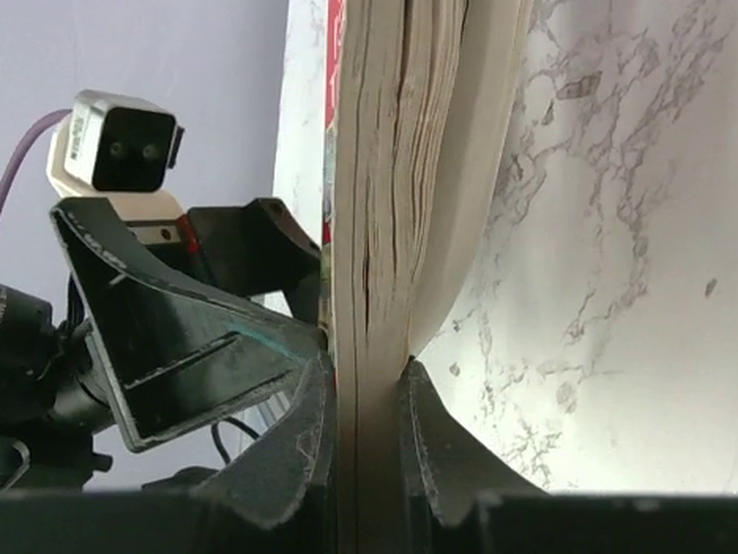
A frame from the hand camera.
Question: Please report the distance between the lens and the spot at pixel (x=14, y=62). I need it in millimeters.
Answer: Approximately 621 millimeters.

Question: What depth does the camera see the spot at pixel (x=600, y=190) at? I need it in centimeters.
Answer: Estimated at 25.3 centimeters.

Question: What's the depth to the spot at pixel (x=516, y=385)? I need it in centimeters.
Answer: Close to 30.3 centimeters.

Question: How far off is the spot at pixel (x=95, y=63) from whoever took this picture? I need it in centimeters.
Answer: Its depth is about 64.8 centimeters.

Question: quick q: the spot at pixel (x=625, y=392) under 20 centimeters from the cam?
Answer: No.

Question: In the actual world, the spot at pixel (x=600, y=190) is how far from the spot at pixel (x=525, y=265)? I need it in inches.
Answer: Close to 2.3 inches.

